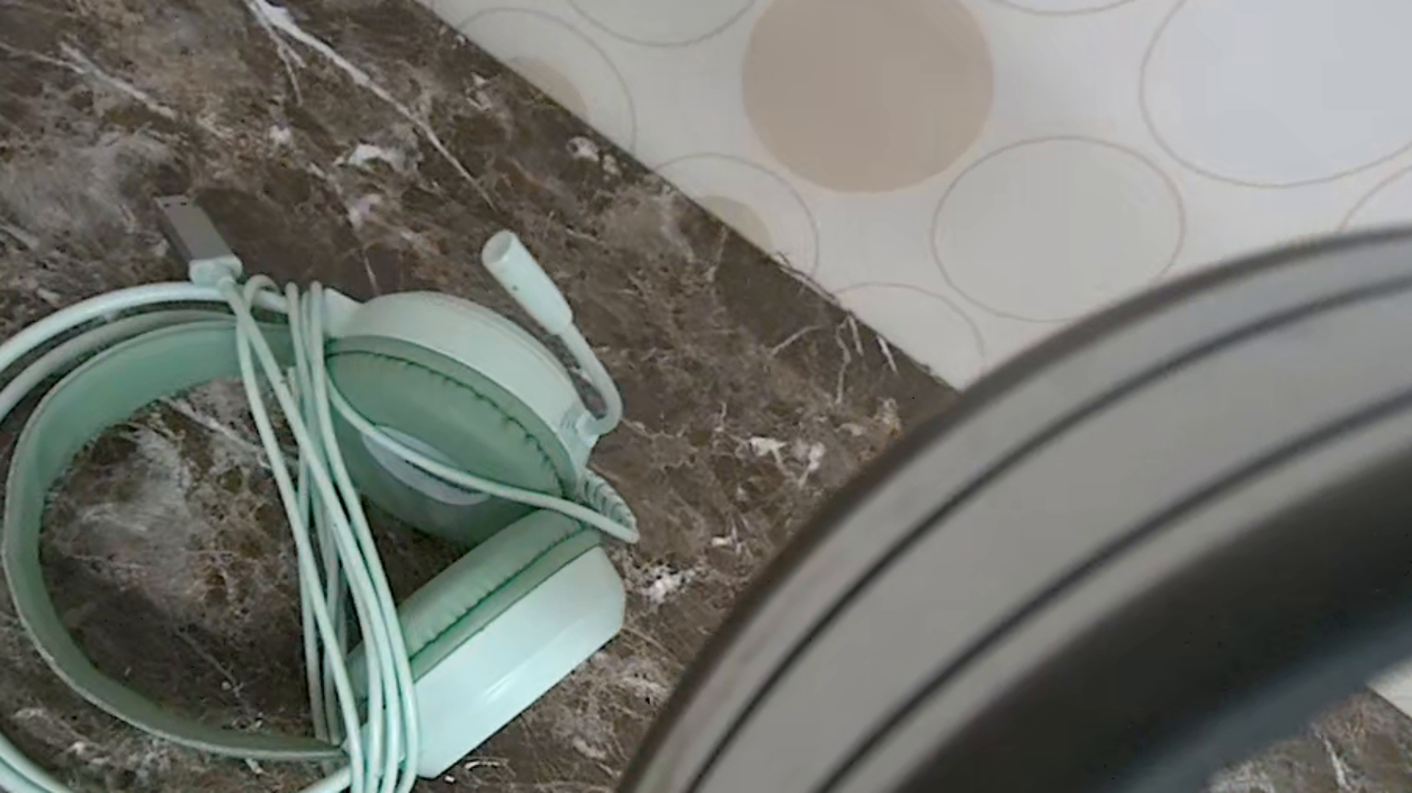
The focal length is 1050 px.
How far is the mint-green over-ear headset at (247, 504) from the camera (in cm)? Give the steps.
Real span ≈ 18.6 cm
Endpoints: (86, 302), (453, 760)
Span in the image = √((453 − 86)² + (760 − 302)²) = 587 px
Depth = focal length × real span / span in the image = 1050 × 18.6 / 587 = 33.3 cm
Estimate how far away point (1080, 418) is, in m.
0.064
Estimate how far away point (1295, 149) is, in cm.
40.8
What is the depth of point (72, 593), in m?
0.362
